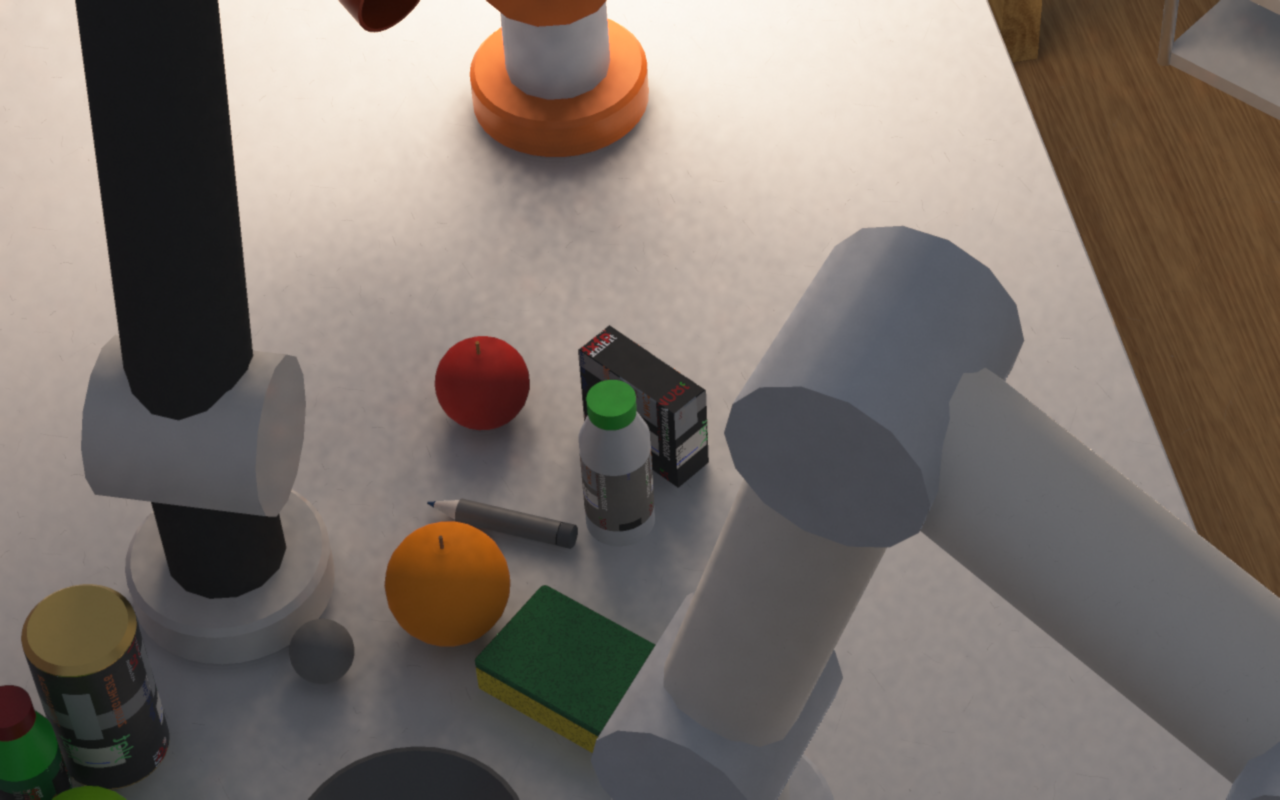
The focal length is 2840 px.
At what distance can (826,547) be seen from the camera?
4.360ft

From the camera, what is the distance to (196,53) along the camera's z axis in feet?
4.929

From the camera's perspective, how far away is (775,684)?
4.725ft

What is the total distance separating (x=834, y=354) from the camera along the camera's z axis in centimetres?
123.5

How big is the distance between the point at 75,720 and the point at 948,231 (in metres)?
0.705

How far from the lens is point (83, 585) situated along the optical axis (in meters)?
1.641

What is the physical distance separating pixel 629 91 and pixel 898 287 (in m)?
0.801

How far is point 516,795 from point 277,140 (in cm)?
62.0

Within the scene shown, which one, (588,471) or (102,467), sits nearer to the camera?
(102,467)

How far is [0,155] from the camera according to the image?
6.784ft

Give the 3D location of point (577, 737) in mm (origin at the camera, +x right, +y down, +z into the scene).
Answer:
(-37, 201, 1691)

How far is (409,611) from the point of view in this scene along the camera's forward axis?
1.712m

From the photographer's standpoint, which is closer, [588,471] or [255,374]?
[255,374]

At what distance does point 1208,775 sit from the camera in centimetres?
166.6

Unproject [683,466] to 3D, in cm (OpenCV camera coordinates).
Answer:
(2.8, 4.3, 181.9)

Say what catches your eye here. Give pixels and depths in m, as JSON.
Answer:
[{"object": "can", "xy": [96, 685], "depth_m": 1.613}, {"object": "sponge", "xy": [562, 665], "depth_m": 1.704}]

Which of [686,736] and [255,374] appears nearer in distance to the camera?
[686,736]

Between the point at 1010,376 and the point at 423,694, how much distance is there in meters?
0.451
